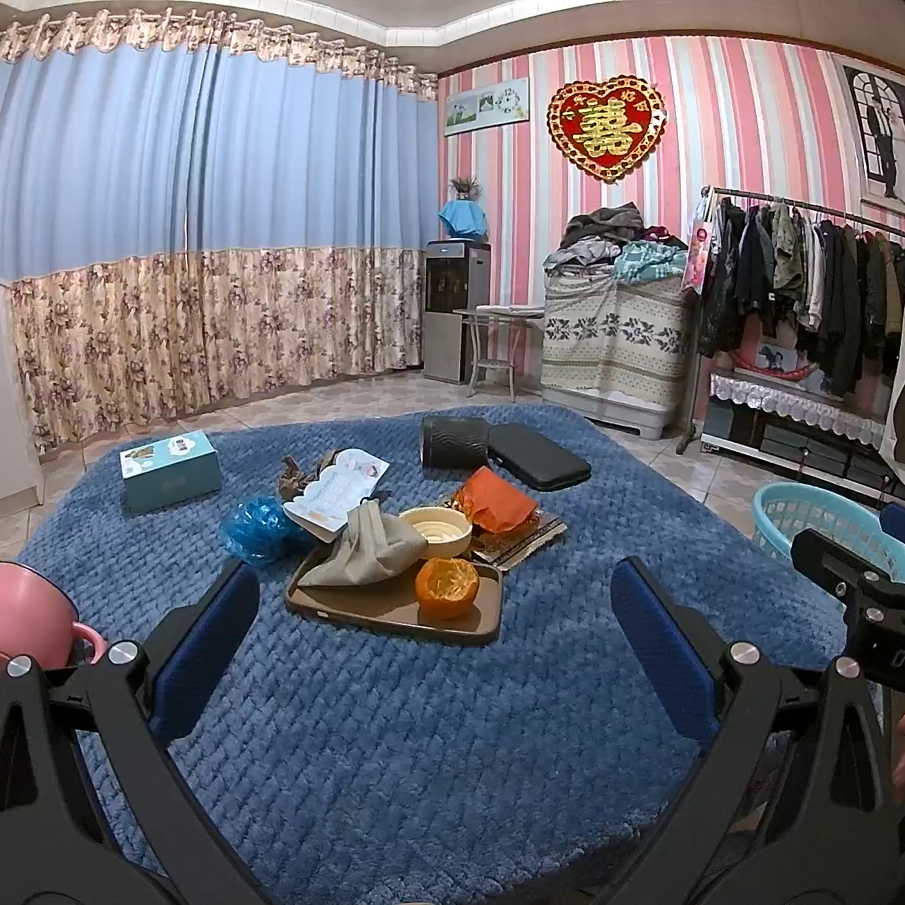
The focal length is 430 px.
**From where the camera stands, is the clothes rack near 709,193 or the teal box closer?**
the teal box

**The dark roll less wide than 1 inch? Reply YES or NO.**
NO

**What's the depth to the dark roll (inches)? No need to be exact. Don't use digits.**
eighteen inches

